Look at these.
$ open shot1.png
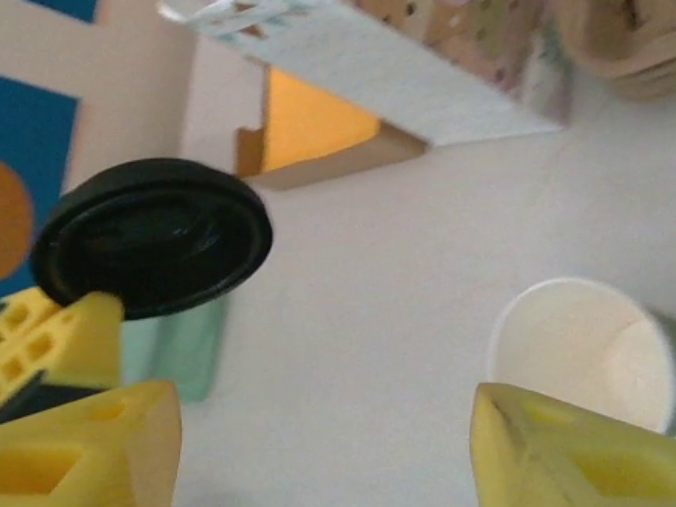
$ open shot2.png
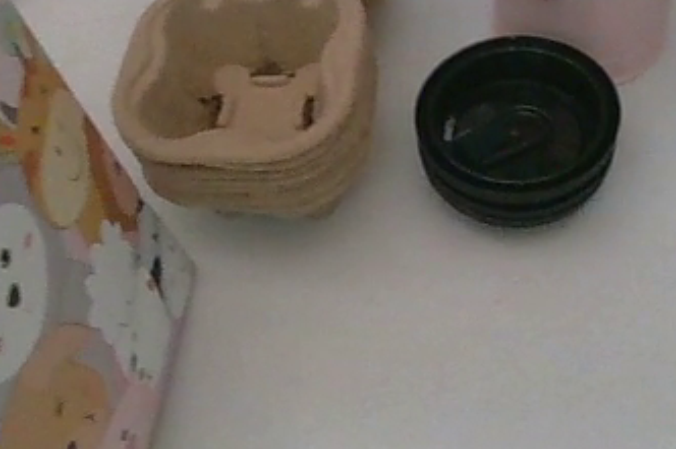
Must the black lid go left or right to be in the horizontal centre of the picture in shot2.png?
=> left
